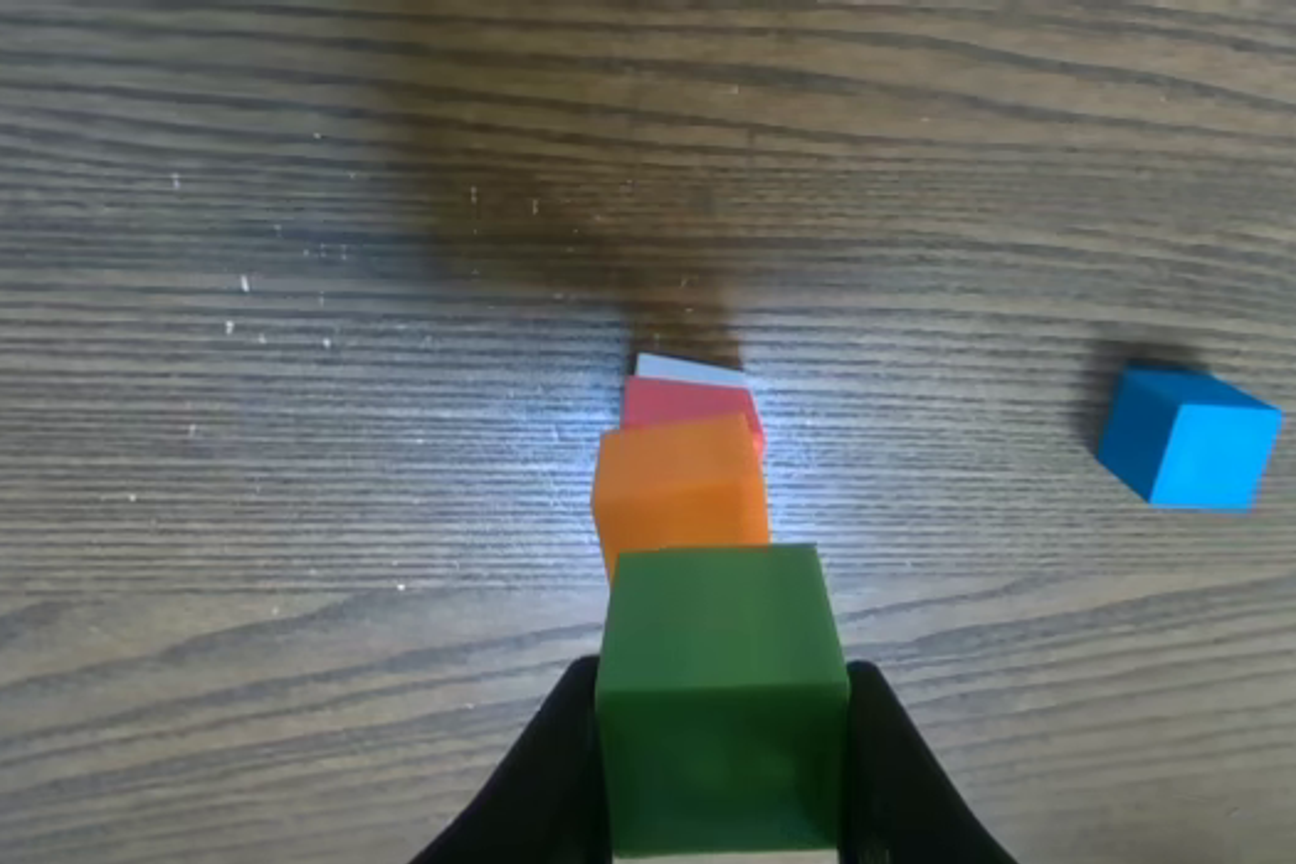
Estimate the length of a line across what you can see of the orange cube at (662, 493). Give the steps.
True size ≈ 2.6 cm
Edges: (592, 508), (762, 473)
Size in the image = √((762 − 592)² + (508 − 473)²) = 174 px
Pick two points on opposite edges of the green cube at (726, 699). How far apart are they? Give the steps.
True size ≈ 2.6 cm
Edges: (596, 705), (847, 694)
Size in the image = √((847 − 596)² + (705 − 694)²) = 251 px
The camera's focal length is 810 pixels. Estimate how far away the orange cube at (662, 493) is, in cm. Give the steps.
Distance from the camera = focal length × true size ÷ size in the image = 810 × 2.6 ÷ 174 = 12.1 cm
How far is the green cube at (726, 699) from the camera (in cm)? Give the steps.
Distance from the camera = focal length × true size ÷ size in the image = 810 × 2.6 ÷ 251 = 8.4 cm
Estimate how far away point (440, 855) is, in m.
0.06
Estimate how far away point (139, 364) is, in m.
0.18
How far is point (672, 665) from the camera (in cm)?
8.7
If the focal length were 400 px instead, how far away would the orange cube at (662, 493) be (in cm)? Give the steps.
Distance from the camera = focal length × true size ÷ size in the image = 400 × 2.6 ÷ 174 = 6.0 cm
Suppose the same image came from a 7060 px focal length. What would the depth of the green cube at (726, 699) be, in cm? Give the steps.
Distance from the camera = focal length × true size ÷ size in the image = 7060 × 2.6 ÷ 251 = 73.1 cm
